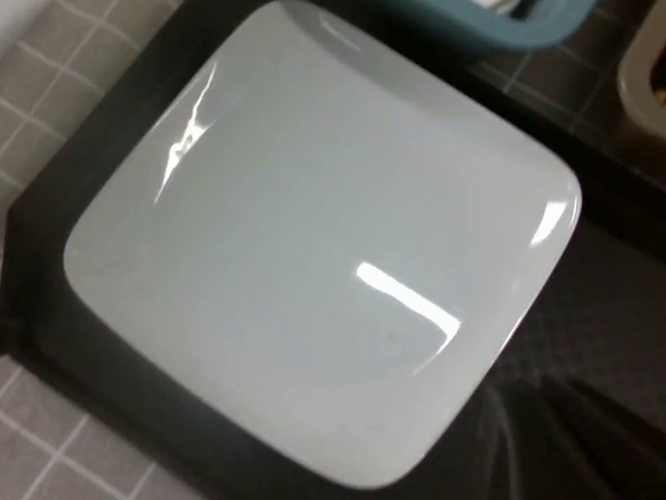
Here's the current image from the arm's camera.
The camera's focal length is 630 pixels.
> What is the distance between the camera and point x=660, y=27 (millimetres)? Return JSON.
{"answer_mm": 336}
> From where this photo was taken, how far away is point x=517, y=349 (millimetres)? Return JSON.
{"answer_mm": 377}
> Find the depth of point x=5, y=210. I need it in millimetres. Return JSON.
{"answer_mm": 382}
